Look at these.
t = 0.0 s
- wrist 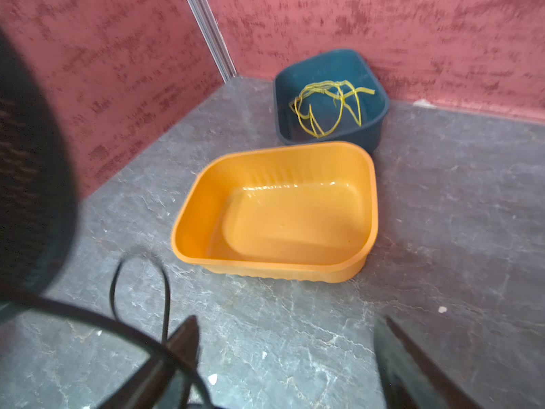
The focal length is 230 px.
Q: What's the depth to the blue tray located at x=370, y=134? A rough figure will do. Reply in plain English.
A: The blue tray located at x=370, y=134 sits 0.31 m from the camera.
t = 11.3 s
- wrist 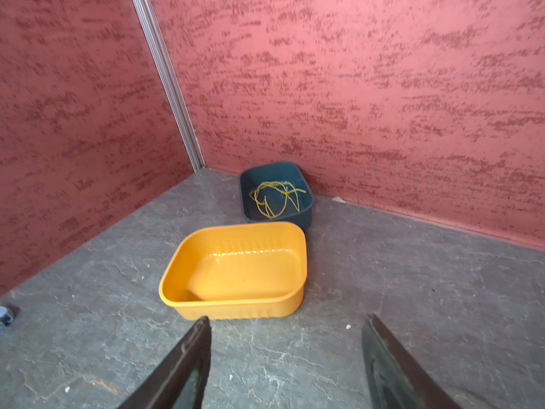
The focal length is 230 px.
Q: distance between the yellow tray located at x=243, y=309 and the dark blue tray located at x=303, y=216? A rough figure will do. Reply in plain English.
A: The dark blue tray located at x=303, y=216 lies at a distance from the yellow tray located at x=243, y=309 of about 0.21 m.
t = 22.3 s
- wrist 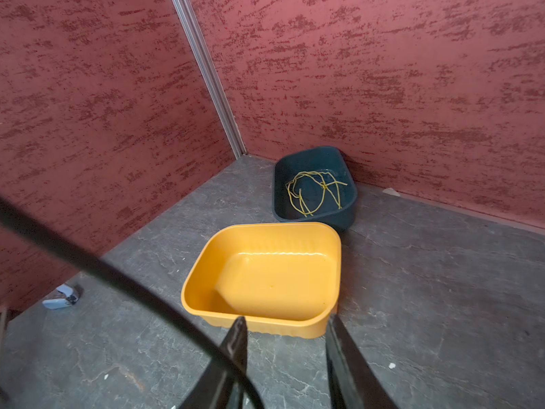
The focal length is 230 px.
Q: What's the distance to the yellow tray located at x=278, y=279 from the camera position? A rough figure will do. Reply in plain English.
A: The yellow tray located at x=278, y=279 has a depth from the camera of 0.40 m.
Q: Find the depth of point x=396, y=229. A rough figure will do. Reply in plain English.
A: Point x=396, y=229 is at a depth of 0.41 m.
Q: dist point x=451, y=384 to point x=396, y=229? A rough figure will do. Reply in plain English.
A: The 3D distance between point x=451, y=384 and point x=396, y=229 comes to 0.22 m.
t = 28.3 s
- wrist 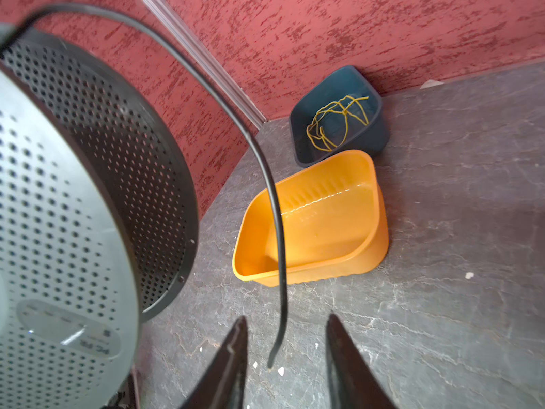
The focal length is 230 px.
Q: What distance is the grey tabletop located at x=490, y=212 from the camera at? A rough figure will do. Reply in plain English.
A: The scene depth at the grey tabletop located at x=490, y=212 is 0.23 m.
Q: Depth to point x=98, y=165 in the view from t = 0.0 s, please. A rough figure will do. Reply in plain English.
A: From where the picture was taken, point x=98, y=165 in the view from t = 0.0 s is about 0.60 m away.
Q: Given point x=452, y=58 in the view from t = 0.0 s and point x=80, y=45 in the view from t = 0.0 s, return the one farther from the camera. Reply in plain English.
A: Of the two, point x=452, y=58 in the view from t = 0.0 s and point x=80, y=45 in the view from t = 0.0 s, the farther is point x=80, y=45 in the view from t = 0.0 s.
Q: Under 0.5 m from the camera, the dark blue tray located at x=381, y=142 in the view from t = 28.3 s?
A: Yes
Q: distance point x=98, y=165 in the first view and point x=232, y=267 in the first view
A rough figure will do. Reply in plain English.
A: Point x=232, y=267 in the first view lies at a distance from point x=98, y=165 in the first view of about 0.55 m.
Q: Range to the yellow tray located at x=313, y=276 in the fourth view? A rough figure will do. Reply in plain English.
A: The z-distance from the camera to the yellow tray located at x=313, y=276 in the fourth view is 0.30 m.
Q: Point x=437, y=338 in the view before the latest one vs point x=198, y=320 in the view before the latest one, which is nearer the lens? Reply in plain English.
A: For point x=437, y=338 in the view before the latest one versus point x=198, y=320 in the view before the latest one, closer to the camera is point x=437, y=338 in the view before the latest one.
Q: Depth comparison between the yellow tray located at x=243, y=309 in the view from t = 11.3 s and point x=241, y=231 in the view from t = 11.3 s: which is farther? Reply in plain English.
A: Of the pair the yellow tray located at x=243, y=309 in the view from t = 11.3 s and point x=241, y=231 in the view from t = 11.3 s, the one farther out is point x=241, y=231 in the view from t = 11.3 s.
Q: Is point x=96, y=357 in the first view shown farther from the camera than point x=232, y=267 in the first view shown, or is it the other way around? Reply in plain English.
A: Of point x=96, y=357 in the first view shown and point x=232, y=267 in the first view shown, the one sitting further away is point x=96, y=357 in the first view shown.
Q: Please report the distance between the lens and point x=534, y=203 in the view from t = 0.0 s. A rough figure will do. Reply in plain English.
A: From the look of it, point x=534, y=203 in the view from t = 0.0 s is 0.24 m from the camera.
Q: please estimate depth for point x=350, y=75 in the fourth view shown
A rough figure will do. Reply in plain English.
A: The distance from the camera to point x=350, y=75 in the fourth view shown is 0.46 m.
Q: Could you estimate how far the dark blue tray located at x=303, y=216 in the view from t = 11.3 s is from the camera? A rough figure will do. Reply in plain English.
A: The camera sees the dark blue tray located at x=303, y=216 in the view from t = 11.3 s at a depth of 0.48 m.
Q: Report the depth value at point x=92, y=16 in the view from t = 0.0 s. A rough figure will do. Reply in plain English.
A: Point x=92, y=16 in the view from t = 0.0 s lies at roughly 0.49 m from the camera.
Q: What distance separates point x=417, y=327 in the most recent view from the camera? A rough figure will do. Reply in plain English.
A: Point x=417, y=327 in the most recent view has a depth from the camera of 0.23 m.
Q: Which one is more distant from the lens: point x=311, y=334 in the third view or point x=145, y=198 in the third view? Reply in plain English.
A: Of point x=311, y=334 in the third view and point x=145, y=198 in the third view, the one sitting further away is point x=145, y=198 in the third view.
